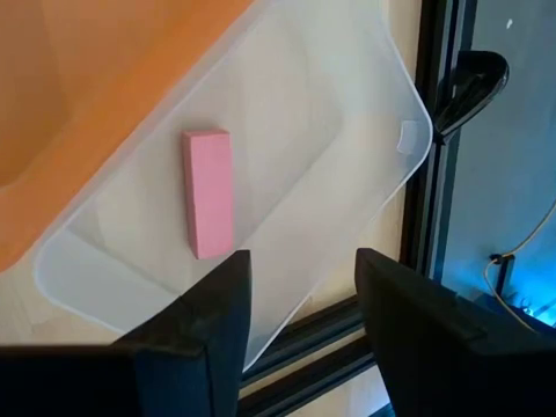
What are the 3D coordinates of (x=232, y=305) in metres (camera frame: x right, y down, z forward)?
(-0.009, 0.020, 0.076)

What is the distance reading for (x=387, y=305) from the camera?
0.277 ft

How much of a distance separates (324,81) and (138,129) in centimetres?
15.1

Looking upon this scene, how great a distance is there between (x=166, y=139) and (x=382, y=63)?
0.403 ft

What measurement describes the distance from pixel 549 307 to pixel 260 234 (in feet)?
11.331

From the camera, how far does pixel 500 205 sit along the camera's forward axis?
6.950ft

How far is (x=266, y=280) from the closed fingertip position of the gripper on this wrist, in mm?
170

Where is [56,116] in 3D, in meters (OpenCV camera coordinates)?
(-0.107, -0.044, 0.177)

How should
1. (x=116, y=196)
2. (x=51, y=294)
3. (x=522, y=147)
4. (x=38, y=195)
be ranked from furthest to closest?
(x=522, y=147)
(x=116, y=196)
(x=38, y=195)
(x=51, y=294)

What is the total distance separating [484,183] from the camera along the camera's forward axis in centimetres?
196.5

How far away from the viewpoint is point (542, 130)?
2069 millimetres

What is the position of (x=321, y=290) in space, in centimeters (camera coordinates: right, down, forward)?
(3.6, 6.8, 31.7)

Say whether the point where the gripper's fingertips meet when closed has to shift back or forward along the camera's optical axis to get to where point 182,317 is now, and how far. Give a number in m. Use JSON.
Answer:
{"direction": "back", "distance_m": 0.044}

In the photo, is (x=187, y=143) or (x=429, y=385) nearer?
(x=429, y=385)

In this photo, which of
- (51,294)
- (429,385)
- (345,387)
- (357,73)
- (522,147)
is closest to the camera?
(429,385)

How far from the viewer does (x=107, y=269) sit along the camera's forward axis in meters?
0.210

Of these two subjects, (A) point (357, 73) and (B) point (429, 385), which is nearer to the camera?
(B) point (429, 385)

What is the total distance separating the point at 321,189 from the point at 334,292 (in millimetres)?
99

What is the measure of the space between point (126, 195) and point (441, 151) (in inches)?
9.27

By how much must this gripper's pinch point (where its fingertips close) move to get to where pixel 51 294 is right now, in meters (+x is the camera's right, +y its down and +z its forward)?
(-0.092, 0.014, 0.029)

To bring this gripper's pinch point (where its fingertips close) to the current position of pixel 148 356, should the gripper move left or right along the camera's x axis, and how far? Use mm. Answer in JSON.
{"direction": "left", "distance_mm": 20}

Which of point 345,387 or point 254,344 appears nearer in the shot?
point 254,344

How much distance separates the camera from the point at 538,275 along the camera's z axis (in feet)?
8.655

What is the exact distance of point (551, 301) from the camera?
289.8 cm

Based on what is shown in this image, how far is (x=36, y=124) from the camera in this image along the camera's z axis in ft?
0.569

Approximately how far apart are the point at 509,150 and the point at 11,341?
7.398 feet

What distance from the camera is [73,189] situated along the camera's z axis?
0.443 ft
